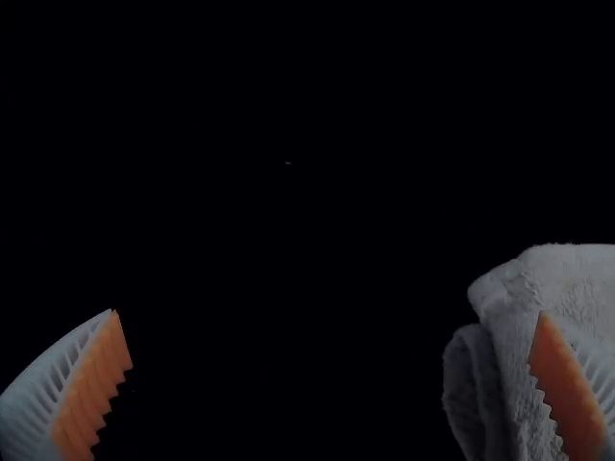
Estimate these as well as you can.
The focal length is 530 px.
distance camera to the spot at <487, 292>:
153 mm
the spot at <91, 340> depth estimate:
107 mm
point-to-point distance the spot at <91, 340>–the spot at <575, 282>:
142 mm
closer: the spot at <575, 282> or the spot at <532, 416>:
the spot at <532, 416>
line length the spot at <475, 298> to the spot at <487, 292>:
4 mm
line length the spot at <532, 416> to the spot at <493, 369>:
19 mm
estimated depth of the spot at <475, 298>:
155 mm
